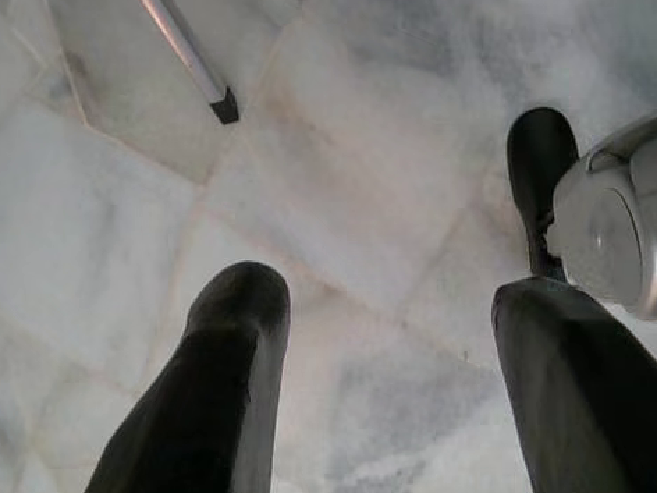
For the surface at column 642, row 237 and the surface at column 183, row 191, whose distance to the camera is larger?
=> The surface at column 183, row 191.
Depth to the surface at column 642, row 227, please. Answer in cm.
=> 25.1 centimeters.
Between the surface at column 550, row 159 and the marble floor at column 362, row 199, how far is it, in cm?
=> 20.2 centimeters.
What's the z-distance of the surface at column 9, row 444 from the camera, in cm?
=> 77.8 centimeters.
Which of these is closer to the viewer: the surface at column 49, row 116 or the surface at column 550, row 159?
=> The surface at column 550, row 159.
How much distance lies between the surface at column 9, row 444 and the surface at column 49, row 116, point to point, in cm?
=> 44.7 centimeters.
